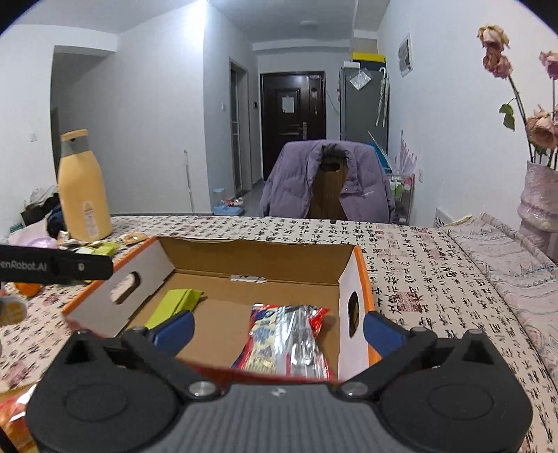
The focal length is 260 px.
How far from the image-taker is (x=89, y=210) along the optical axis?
539mm

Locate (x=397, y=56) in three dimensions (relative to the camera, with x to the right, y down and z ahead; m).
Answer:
(1.122, -1.865, 1.754)

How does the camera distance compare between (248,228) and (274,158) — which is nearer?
(248,228)

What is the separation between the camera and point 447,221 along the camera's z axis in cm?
117.5

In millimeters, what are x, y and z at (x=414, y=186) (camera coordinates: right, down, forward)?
(1043, -512, 1777)

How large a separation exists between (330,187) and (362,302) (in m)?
0.965

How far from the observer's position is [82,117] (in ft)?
8.301

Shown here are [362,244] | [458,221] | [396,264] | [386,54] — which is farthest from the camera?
[386,54]

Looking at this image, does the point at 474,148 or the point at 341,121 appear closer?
the point at 474,148

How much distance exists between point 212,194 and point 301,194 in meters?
1.987

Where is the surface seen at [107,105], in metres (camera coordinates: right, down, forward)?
(-2.264, -1.932, 2.430)

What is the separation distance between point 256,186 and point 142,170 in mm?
2052

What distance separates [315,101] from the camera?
4027 mm

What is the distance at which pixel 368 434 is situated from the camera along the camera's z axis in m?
0.041

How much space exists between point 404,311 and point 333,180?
910 mm

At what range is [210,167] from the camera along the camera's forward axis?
9.037 feet

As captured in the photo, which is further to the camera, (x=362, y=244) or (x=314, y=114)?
(x=314, y=114)

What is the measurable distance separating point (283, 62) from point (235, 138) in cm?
189.3

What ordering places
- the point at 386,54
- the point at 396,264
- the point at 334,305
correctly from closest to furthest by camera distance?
the point at 334,305 < the point at 396,264 < the point at 386,54

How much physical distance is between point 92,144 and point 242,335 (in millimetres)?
3855

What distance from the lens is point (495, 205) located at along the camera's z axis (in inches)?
28.94

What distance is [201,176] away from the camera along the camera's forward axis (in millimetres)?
2723

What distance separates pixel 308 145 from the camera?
1125mm
